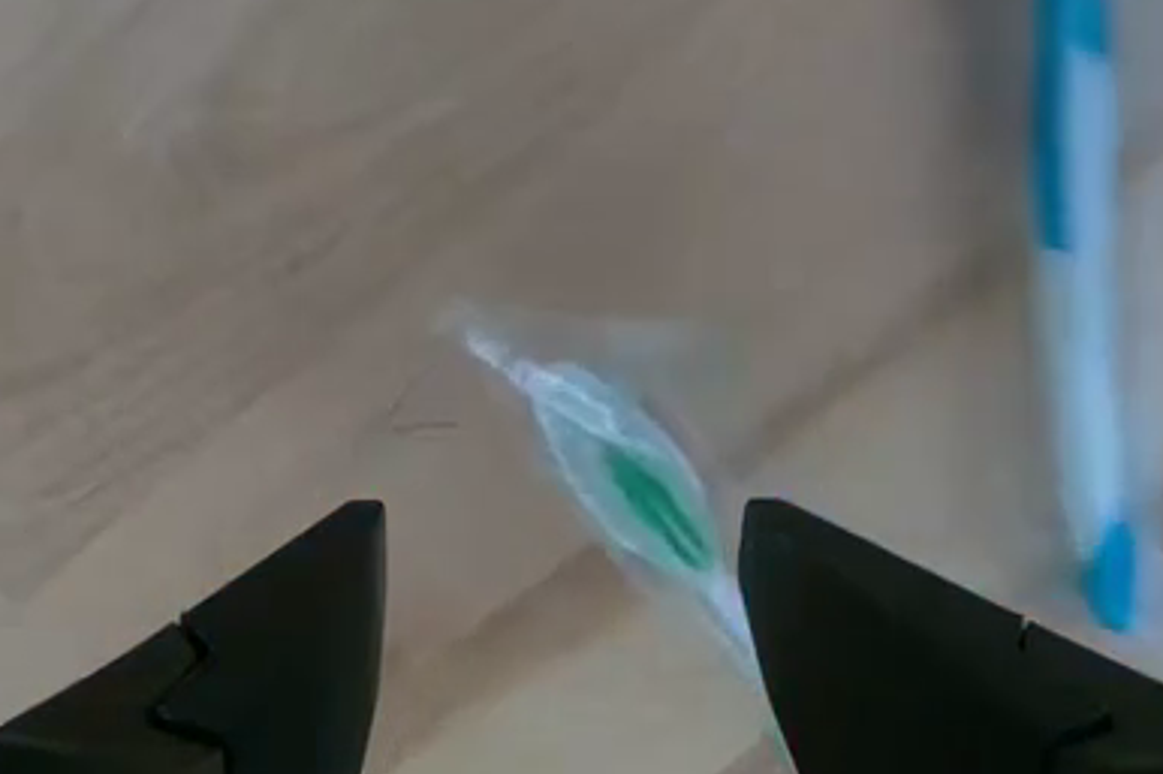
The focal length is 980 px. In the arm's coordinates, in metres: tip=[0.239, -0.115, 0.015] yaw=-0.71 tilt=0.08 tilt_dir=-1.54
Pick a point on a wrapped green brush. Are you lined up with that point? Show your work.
Wrapped green brush: at (628, 486)
Spot straight below the gripper: (537, 441)
Offset right in the image ≈ 0.012 m
Offset up in the image ≈ -0.007 m
Image right, in the arm's axes = (cos(yaw), sin(yaw)) = (cos(-0.71), sin(-0.71)) = (0.758, -0.652)
Image up, in the arm's axes = (-sin(yaw), cos(yaw)) = (0.652, 0.758)
Move = offset right * image right + offset up * image up = 0.012 * (0.758, -0.652) + (-0.007) * (0.652, 0.758) = (0.005, -0.013) m
Goal = tip + move = (0.239, -0.115) + (0.005, -0.013) = (0.244, -0.128) m
Length of the move = sqrt(0.005^2 + (-0.013)^2) = 0.014 m
Lined up (within 0.02 m)? 0.014 < 0.02, so yes
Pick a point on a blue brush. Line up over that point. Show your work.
Blue brush: at (1080, 203)
Spot straight below the gripper: (537, 441)
Offset right in the image ≈ 0.063 m
Offset up in the image ≈ 0.033 m
Image right, in the arm's axes = (cos(yaw), sin(yaw)) = (cos(-0.71), sin(-0.71)) = (0.758, -0.652)
Image up, in the arm's axes = (-sin(yaw), cos(yaw)) = (0.652, 0.758)
Move = offset right * image right + offset up * image up = 0.063 * (0.758, -0.652) + 0.033 * (0.652, 0.758) = (0.069, -0.016) m
Goal = tip + move = (0.239, -0.115) + (0.069, -0.016) = (0.308, -0.131) m
Length of the move = sqrt(0.069^2 + (-0.016)^2) = 0.071 m
Already lined up (within 0.02 m)? 0.071 >= 0.02, so no
